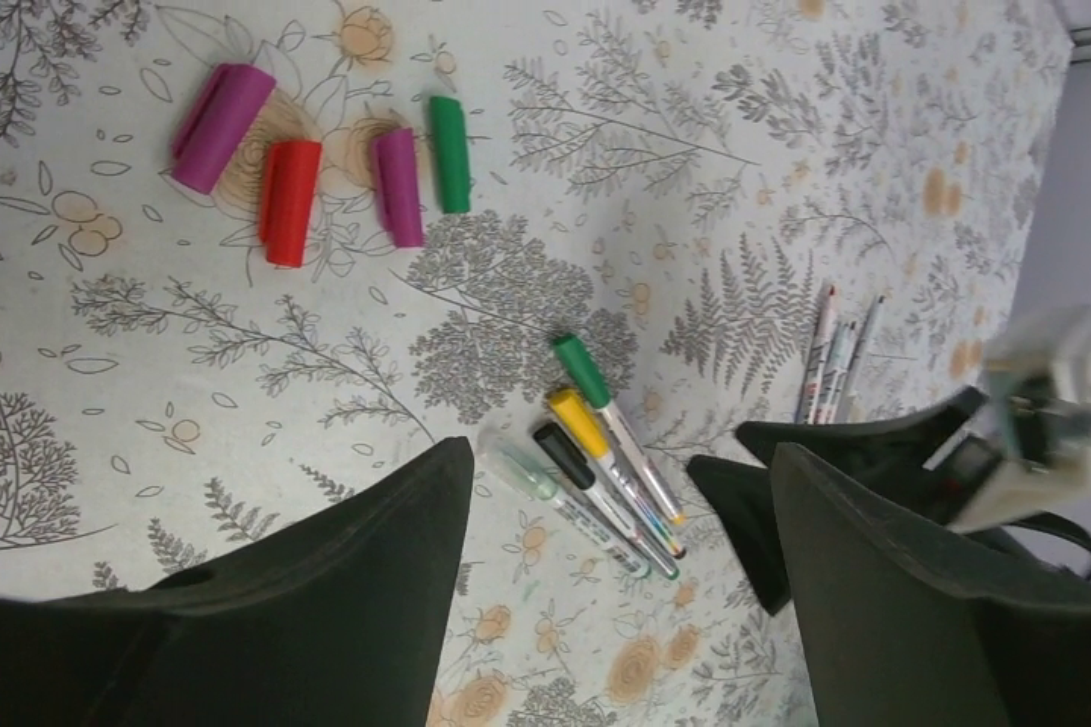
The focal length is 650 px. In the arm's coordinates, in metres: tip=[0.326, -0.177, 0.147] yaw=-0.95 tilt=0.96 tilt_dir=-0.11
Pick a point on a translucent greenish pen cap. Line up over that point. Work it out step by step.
Translucent greenish pen cap: at (500, 455)
Going straight down, the gripper lands at: (376, 362)
Offset right in the image ~ 0.049 m
Offset up in the image ~ -0.047 m
Image right, in the arm's axes = (cos(yaw), sin(yaw)) = (cos(-0.95), sin(-0.95)) = (0.582, -0.813)
Image up, in the arm's axes = (-sin(yaw), cos(yaw)) = (0.813, 0.582)
Move = offset right * image right + offset up * image up = 0.049 * (0.582, -0.813) + (-0.047) * (0.813, 0.582) = (-0.010, -0.067) m
Target = tip + move = (0.326, -0.177) + (-0.010, -0.067) = (0.316, -0.244) m
Length of the move = sqrt((-0.010)**2 + (-0.067)**2) = 0.068 m
Lined up already (within 0.02 m)? 0.068 >= 0.02, so no
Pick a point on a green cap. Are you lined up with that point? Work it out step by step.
Green cap: at (572, 352)
Going straight down, the gripper lands at: (376, 362)
Offset right in the image ~ 0.085 m
Offset up in the image ~ -0.005 m
Image right, in the arm's axes = (cos(yaw), sin(yaw)) = (cos(-0.95), sin(-0.95)) = (0.582, -0.813)
Image up, in the arm's axes = (-sin(yaw), cos(yaw)) = (0.813, 0.582)
Move = offset right * image right + offset up * image up = 0.085 * (0.582, -0.813) + (-0.005) * (0.813, 0.582) = (0.045, -0.072) m
Target = tip + move = (0.326, -0.177) + (0.045, -0.072) = (0.371, -0.249) m
Length of the move = sqrt(0.045**2 + (-0.072)**2) = 0.085 m
Lined up (within 0.02 m)? 0.085 >= 0.02, so no
